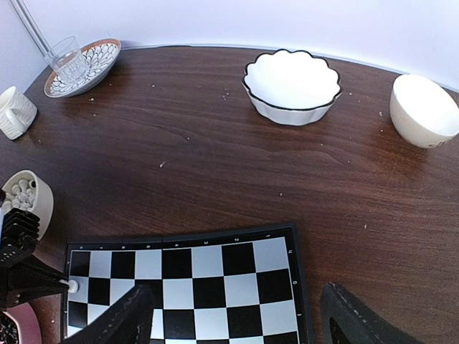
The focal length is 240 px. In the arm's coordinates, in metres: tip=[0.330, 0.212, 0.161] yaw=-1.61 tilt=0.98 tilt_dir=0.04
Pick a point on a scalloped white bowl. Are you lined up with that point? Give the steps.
Scalloped white bowl: pixel (292, 87)
Going straight down, the gripper lands at: (253, 304)
Gap right in the picture ≈ 0.075 m
Gap up in the picture ≈ 0.293 m
Picture right, in the arm's axes = (cos(yaw), sin(yaw)) = (cos(-1.61), sin(-1.61)) = (-0.039, -0.999)
Picture up, in the arm's axes = (-sin(yaw), cos(yaw)) = (0.999, -0.039)
Move = gap right × picture right + gap up × picture up = 0.075 × (-0.039, -0.999) + 0.293 × (0.999, -0.039) = (0.290, -0.086) m
Target = tip + move = (0.330, 0.212) + (0.290, -0.086) = (0.620, 0.126) m
Distance to move = √(0.290² + (-0.086)²) = 0.302 m
Lined up (within 0.02 m)? 0.302 ≥ 0.02, so no
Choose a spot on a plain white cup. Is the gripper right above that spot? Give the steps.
Plain white cup: pixel (424, 112)
Going straight down, the gripper lands at: (253, 304)
Gap right in the picture ≈ 0.283 m
Gap up in the picture ≈ 0.224 m
Picture right, in the arm's axes = (cos(yaw), sin(yaw)) = (cos(-1.61), sin(-1.61)) = (-0.039, -0.999)
Picture up, in the arm's axes = (-sin(yaw), cos(yaw)) = (0.999, -0.039)
Move = gap right × picture right + gap up × picture up = 0.283 × (-0.039, -0.999) + 0.224 × (0.999, -0.039) = (0.213, -0.291) m
Target = tip + move = (0.330, 0.212) + (0.213, -0.291) = (0.543, -0.079) m
Distance to move = √(0.213² + (-0.291)²) = 0.361 m
Lined up (within 0.02 m)? 0.361 ≥ 0.02, so no
